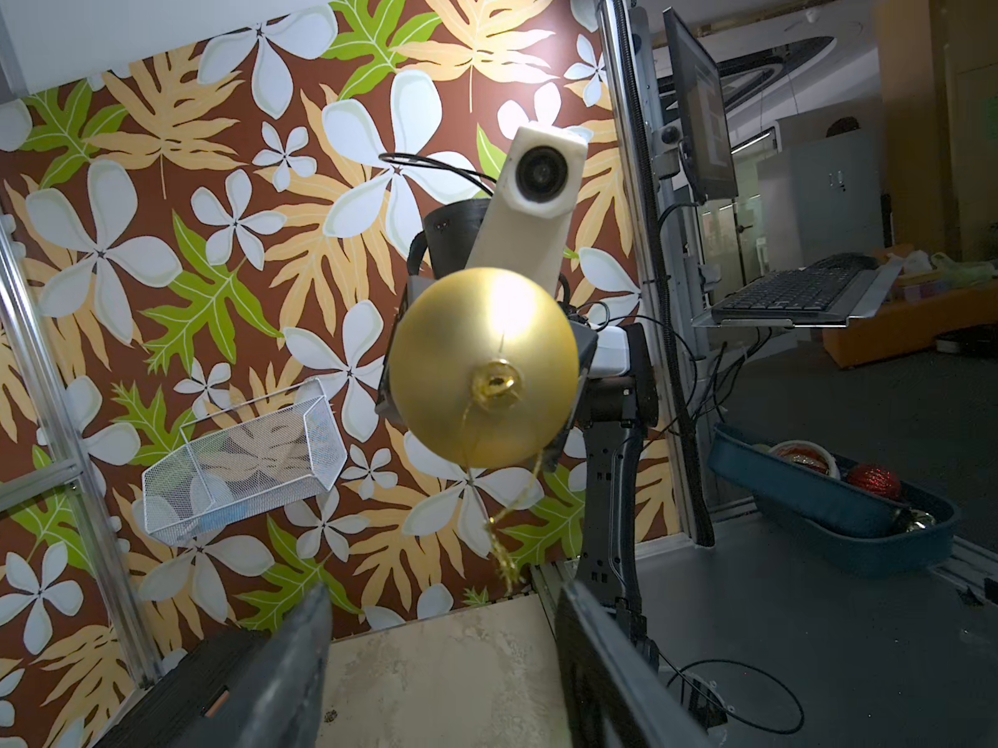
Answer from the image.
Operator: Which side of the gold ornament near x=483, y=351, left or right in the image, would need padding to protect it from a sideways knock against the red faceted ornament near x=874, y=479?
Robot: right
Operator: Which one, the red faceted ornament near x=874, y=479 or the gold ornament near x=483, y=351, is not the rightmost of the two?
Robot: the gold ornament
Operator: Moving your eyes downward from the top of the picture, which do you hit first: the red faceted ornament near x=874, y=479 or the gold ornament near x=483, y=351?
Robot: the gold ornament
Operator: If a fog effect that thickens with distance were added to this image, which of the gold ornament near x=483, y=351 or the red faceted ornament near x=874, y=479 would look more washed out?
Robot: the red faceted ornament
